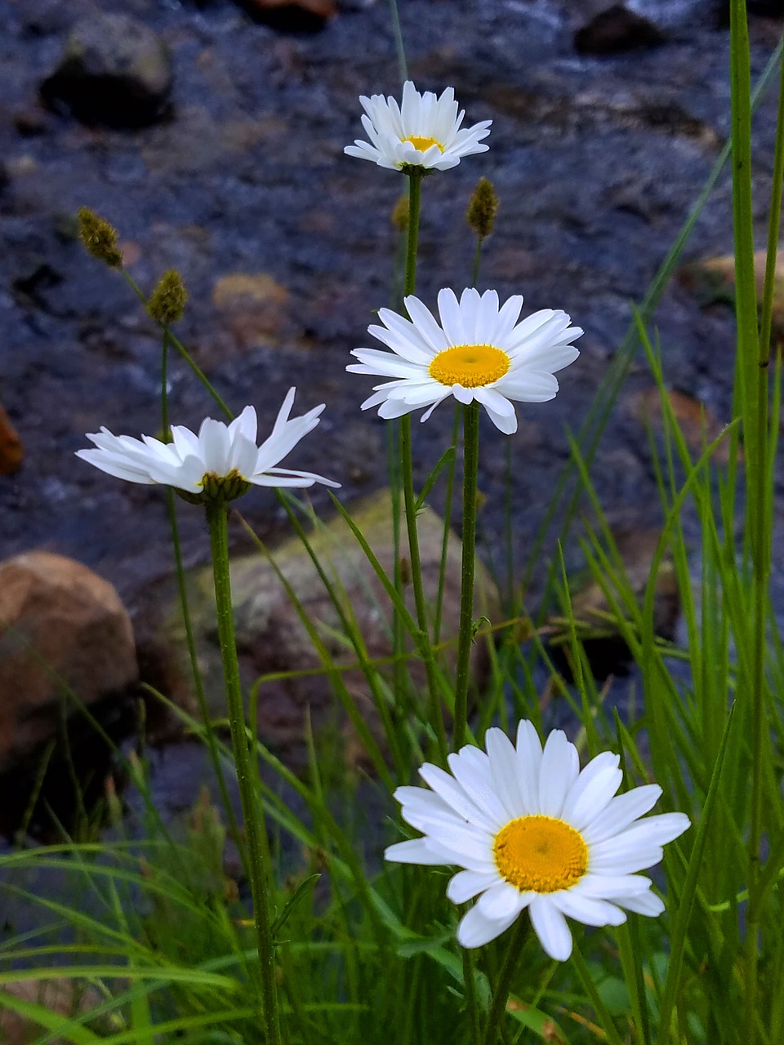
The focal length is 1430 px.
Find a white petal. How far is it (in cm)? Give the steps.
Position in the image: (557, 772)
Edge pixels: (550, 815), (563, 731)
Size in the image = sqrt((563 - 550)**2 + (815 - 731)**2) = 85 px
Real size ~ 1.6 cm
Distance = focal length * real size / size in the image = 1430 * 1.6 / 85 = 26.9 cm
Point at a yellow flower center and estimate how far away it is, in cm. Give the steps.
Position in the image: (541, 854)
Edge pixels: (492, 846), (586, 862)
Size in the image = sqrt((586 - 492)**2 + (862 - 846)**2) = 95 px
Real size ~ 1.7 cm
Distance = focal length * real size / size in the image = 1430 * 1.7 / 95 = 25.6 cm
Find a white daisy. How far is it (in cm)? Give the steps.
Position in the image: (537, 836)
Edge pixels: (395, 797), (657, 861)
Size in the image = sqrt((657 - 395)**2 + (861 - 797)**2) = 270 px
Real size ~ 4.9 cm
Distance = focal length * real size / size in the image = 1430 * 4.9 / 270 = 26.0 cm
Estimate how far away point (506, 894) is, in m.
0.250
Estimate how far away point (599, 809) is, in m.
0.271
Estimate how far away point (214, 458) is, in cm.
28.0
